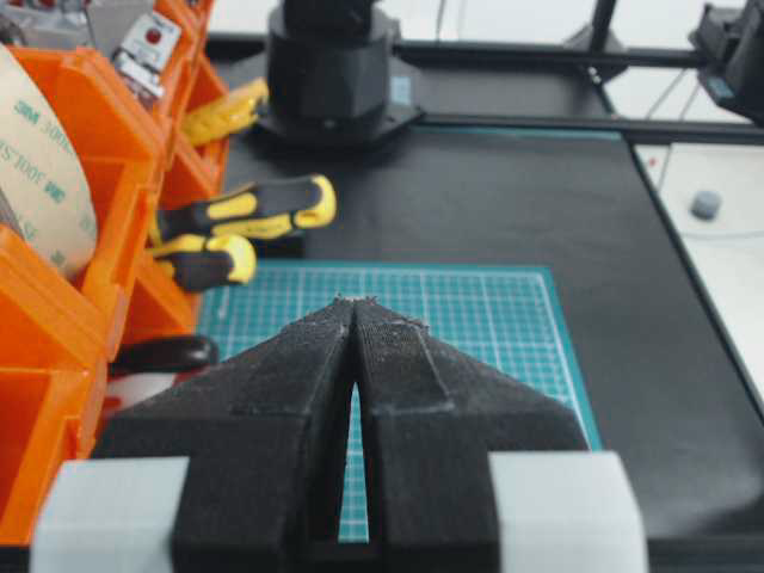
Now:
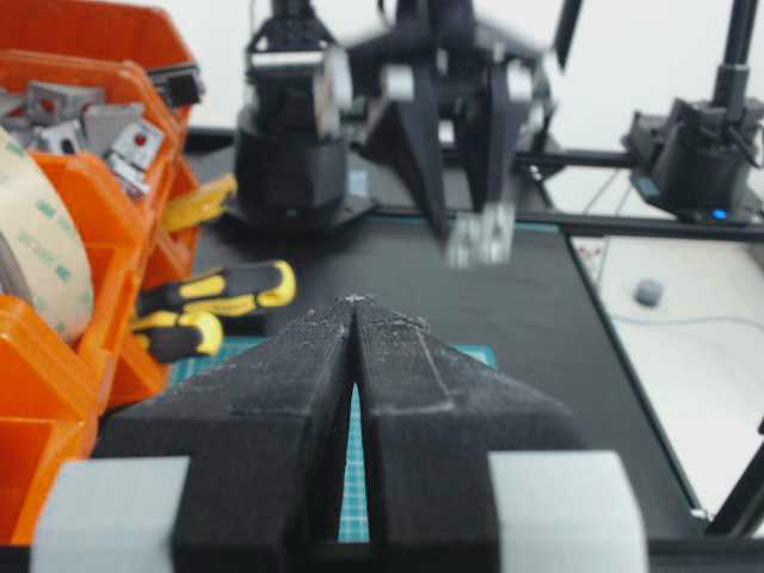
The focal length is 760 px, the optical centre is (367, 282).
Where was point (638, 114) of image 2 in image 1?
[709, 6]
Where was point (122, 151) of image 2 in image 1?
[132, 49]
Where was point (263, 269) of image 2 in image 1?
[299, 185]
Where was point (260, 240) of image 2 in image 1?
[297, 154]
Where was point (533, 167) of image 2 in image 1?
[591, 69]
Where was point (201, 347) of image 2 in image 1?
[232, 275]
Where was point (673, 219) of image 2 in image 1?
[747, 123]
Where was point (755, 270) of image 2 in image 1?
out of view
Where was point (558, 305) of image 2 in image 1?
[621, 220]
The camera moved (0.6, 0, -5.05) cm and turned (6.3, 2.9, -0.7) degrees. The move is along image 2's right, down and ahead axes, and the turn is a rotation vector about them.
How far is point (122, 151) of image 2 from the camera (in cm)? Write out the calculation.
In image 1: (132, 49)
Lens distortion: small
Corrected for the turn = (132, 49) rotated by (-6.3, -2.9, 0.7) degrees = (99, 132)
Parallax in x = 99 − 122 = -23 px
Pixels from centre = 99 − 367 = -268 px
Depth = (focal length × move right − pixels from centre × move ahead) ÷ parallax = (760 × 0.6 − (-268) × (-5.05)) ÷ (-23) = (456 − 1353.4) ÷ (-23) = -897.4 ÷ (-23) = 39.0 cm
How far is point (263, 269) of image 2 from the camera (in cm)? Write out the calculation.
In image 1: (299, 185)
Lens distortion: small
Corrected for the turn = (299, 185) rotated by (-6.3, -2.9, 0.7) degrees = (261, 268)
Parallax in x = 261 − 263 = -2 px, too small to triangulate
Estimated depth ≈ 43.9 cm
